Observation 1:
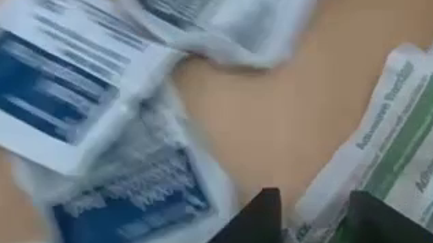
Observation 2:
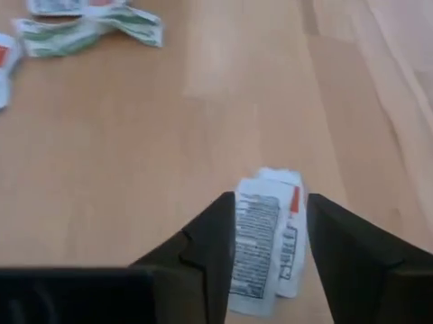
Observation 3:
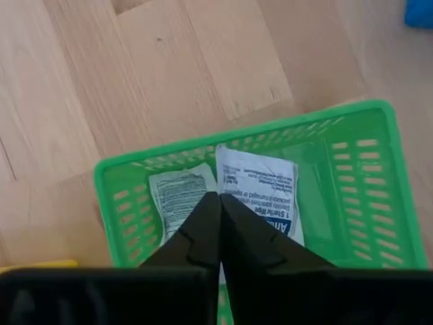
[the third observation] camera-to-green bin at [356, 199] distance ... 18 centimeters.
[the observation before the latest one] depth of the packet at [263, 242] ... 14 centimeters.
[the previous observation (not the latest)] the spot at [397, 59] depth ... 23 centimeters.
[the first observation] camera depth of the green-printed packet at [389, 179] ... 11 centimeters.
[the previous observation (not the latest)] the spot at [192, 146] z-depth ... 16 centimeters.
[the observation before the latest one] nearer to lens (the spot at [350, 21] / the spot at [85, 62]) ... The spot at [85, 62].
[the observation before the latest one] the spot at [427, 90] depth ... 22 centimeters.
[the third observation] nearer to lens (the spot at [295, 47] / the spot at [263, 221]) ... The spot at [263, 221].
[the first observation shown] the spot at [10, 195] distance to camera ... 11 centimeters.
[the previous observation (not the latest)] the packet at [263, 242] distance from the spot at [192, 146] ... 6 centimeters.
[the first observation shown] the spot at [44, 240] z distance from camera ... 11 centimeters.
